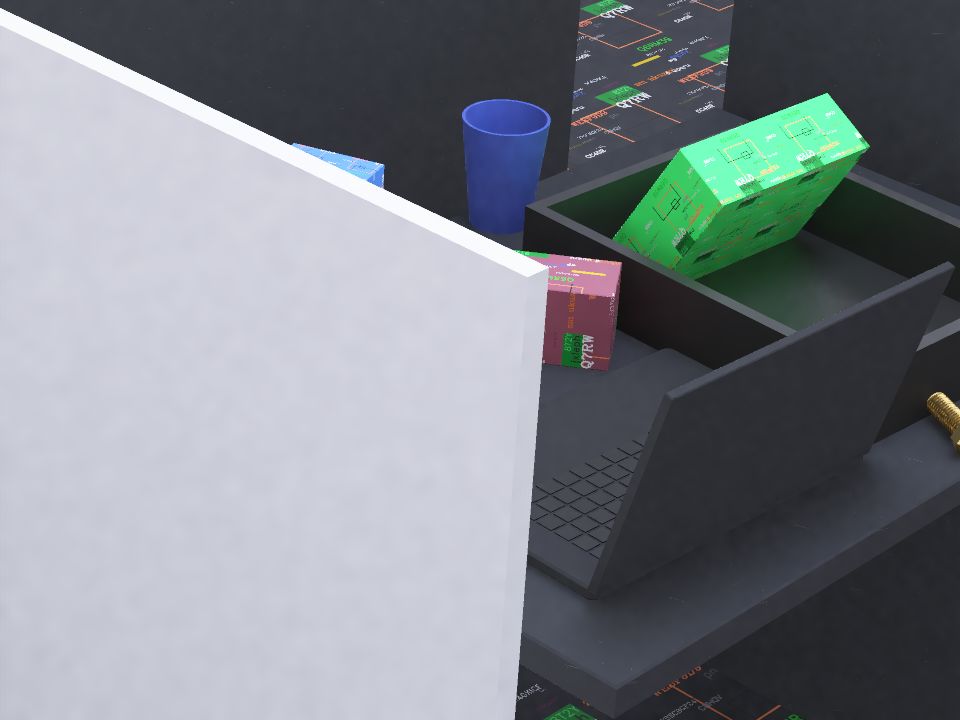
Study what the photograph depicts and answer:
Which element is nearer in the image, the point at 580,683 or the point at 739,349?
the point at 580,683

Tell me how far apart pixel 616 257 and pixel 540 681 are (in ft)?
2.910

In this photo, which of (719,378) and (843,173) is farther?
(843,173)

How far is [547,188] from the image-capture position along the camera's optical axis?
2.741 meters

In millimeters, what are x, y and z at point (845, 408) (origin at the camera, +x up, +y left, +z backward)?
(-39, -291, -2212)

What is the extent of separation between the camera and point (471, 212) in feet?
8.703

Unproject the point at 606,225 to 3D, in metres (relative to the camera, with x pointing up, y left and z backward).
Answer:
(0.126, -0.119, -2.607)

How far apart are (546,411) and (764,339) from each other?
0.649ft

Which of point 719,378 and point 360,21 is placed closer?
point 719,378

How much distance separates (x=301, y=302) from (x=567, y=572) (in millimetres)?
360

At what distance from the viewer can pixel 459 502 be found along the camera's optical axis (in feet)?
6.041

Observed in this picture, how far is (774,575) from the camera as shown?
2.155 m

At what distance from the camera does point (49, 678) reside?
2280 mm

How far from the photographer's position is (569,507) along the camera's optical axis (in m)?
2.202

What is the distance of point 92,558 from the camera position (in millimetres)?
2175

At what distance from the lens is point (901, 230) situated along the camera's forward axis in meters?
2.594

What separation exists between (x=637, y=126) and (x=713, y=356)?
222.7 cm
